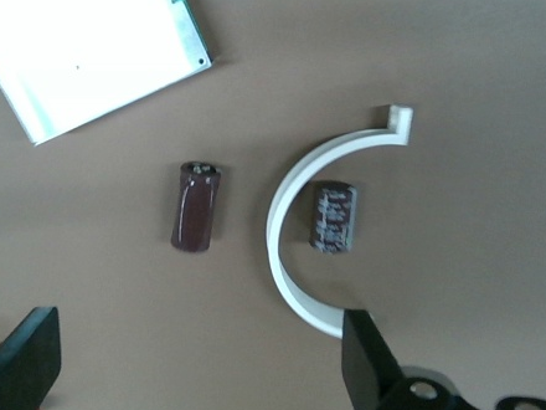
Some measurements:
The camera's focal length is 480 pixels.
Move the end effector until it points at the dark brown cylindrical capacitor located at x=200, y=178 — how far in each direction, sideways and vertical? left: 1.2 centimeters and up: 2.9 centimeters
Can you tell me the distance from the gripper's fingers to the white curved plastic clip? approx. 23.4 centimeters
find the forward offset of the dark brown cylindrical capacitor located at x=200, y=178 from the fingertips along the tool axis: approx. 17.9 centimeters
